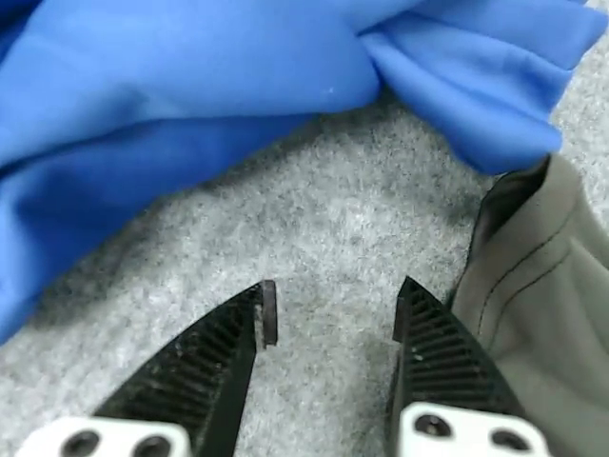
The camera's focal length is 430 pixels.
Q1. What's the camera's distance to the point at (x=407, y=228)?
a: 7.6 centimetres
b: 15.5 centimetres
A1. b

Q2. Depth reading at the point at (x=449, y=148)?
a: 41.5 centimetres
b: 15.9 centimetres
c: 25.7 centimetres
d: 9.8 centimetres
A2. b

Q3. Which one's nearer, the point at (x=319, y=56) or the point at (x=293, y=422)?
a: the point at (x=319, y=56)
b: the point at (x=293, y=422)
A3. a

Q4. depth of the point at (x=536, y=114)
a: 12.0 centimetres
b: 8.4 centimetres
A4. a

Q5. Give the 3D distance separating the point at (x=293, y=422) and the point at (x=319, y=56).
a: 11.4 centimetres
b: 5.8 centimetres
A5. a

